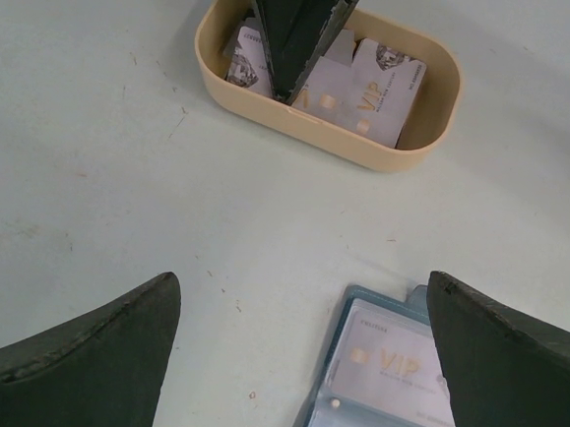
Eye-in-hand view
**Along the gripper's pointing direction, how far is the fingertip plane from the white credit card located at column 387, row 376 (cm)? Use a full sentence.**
The fingertips would draw level with the white credit card located at column 387, row 376 after a forward move of 1.9 cm.

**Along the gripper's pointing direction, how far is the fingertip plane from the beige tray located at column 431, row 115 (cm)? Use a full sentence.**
The fingertips would draw level with the beige tray located at column 431, row 115 after a forward move of 18.7 cm.

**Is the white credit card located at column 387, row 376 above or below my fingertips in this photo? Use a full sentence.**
In the photo, the white credit card located at column 387, row 376 is below the fingertips.

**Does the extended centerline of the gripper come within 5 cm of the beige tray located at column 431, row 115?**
no

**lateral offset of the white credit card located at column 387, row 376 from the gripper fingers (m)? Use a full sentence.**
The off-center distance of the white credit card located at column 387, row 376 from the gripper centerline is 0.053 m right.

